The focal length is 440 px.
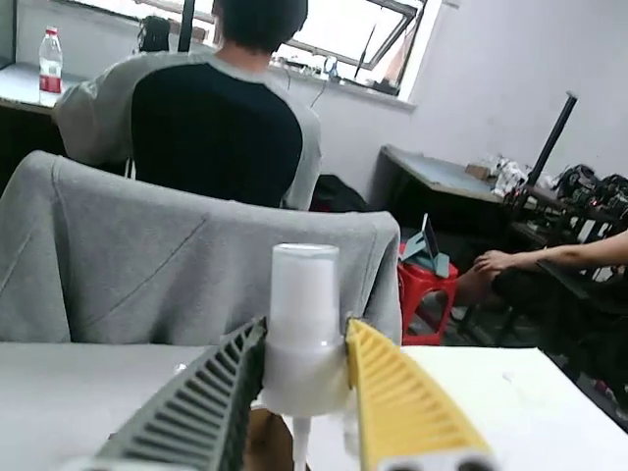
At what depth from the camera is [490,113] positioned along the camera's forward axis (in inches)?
103.91

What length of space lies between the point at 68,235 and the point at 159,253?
96 millimetres

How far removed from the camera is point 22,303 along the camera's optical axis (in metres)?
0.50

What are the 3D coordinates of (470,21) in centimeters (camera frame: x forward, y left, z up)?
(238.5, -82.7, 115.6)

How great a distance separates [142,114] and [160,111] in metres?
0.03

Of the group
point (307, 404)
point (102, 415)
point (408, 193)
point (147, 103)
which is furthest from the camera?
point (408, 193)

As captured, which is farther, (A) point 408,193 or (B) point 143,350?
(A) point 408,193

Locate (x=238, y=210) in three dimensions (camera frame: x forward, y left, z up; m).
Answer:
(0.530, 0.093, 0.031)

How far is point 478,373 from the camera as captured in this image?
2.387ft

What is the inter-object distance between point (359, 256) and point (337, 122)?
1.99 meters

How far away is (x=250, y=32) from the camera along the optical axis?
76.6 cm

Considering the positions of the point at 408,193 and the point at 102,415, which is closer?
the point at 102,415

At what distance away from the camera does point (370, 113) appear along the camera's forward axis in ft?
8.19

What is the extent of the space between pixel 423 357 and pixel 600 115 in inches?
106.90

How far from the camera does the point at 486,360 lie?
2.501 feet

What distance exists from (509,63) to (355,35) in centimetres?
93.5

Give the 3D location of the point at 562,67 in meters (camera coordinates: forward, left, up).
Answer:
(2.593, -1.439, 0.990)

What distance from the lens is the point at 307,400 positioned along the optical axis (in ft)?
0.38

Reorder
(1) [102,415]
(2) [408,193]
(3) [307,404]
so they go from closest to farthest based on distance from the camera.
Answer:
(3) [307,404]
(1) [102,415]
(2) [408,193]

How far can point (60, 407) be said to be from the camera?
44.5 cm

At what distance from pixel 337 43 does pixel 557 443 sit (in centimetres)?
210.1

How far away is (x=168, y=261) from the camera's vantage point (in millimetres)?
532

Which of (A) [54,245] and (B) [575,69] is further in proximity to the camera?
(B) [575,69]
